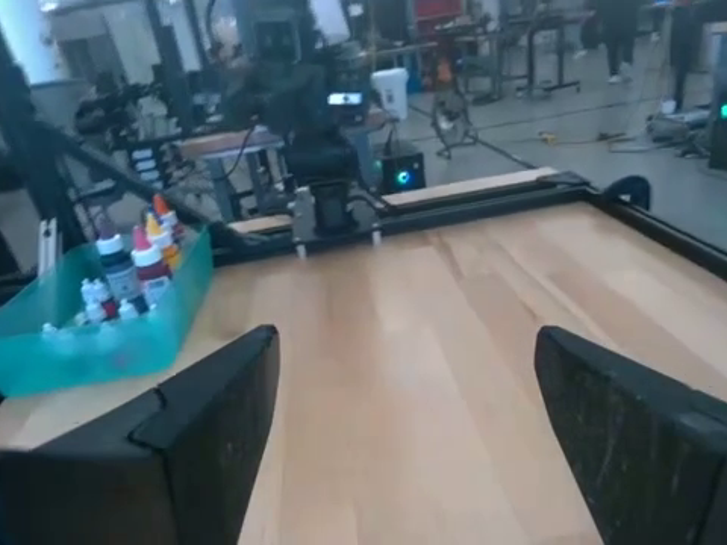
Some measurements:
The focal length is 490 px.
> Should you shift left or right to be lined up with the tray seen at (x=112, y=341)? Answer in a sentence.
The lateral correction needed for the tray seen at (x=112, y=341) is to the left.
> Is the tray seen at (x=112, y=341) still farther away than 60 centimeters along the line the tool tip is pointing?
Nope.
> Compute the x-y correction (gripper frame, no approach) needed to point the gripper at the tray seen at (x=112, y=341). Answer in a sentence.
In the end effector's frame, pointing the fingers straight at the tray seen at (x=112, y=341) calls for a shift of 24.8 centimeters left and 16.6 centimeters down.
